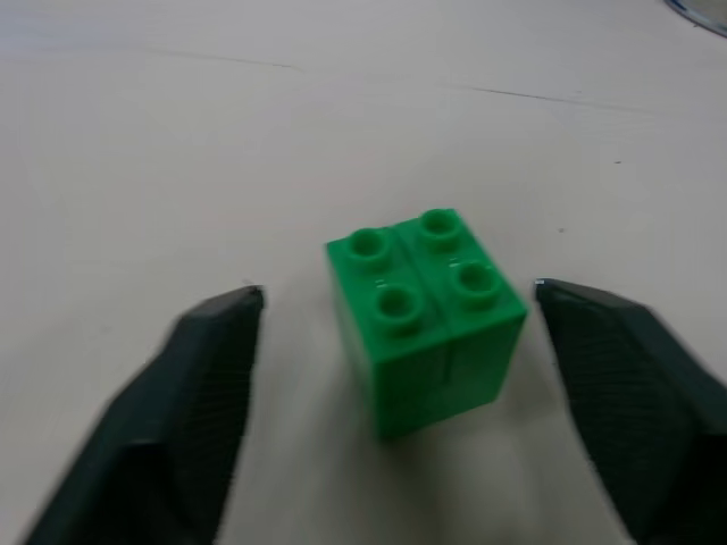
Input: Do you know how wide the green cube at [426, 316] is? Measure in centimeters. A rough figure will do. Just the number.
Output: 3
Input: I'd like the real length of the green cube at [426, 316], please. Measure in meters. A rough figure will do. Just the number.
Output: 0.05
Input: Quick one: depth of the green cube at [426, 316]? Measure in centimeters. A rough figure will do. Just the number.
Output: 9
